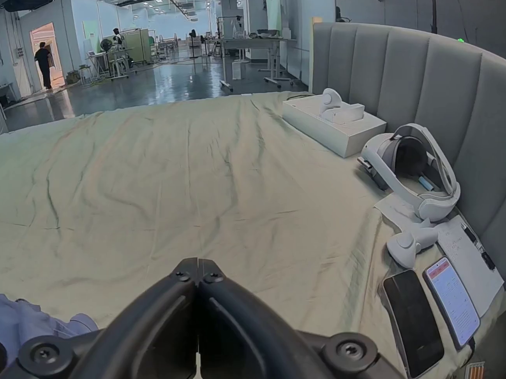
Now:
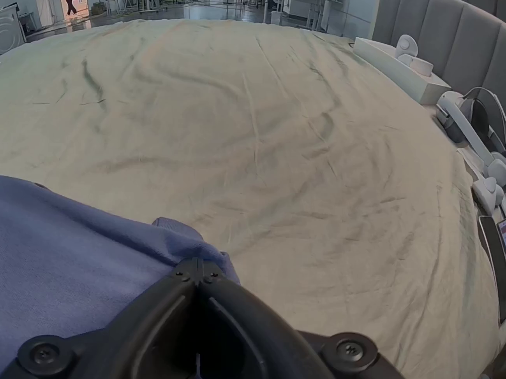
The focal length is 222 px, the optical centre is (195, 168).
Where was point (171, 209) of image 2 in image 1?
[93, 310]
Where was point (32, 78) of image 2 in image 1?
[11, 191]
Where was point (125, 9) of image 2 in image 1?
[98, 77]
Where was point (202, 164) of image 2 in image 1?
[112, 281]
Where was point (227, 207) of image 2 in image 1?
[122, 309]
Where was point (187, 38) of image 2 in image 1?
[129, 141]
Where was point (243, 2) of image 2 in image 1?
[208, 54]
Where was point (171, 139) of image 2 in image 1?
[97, 262]
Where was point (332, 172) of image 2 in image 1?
hidden
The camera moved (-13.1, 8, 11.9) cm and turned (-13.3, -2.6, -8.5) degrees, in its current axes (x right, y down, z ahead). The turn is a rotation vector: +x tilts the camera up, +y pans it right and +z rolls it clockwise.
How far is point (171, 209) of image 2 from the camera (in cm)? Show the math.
Match in image 1: (93, 310)
Lens distortion: too large to triangulate
Depth ≈ 16.4 cm
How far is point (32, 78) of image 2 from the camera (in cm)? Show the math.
Match in image 1: (11, 191)
Lens distortion: too large to triangulate
Depth ≈ 39.2 cm
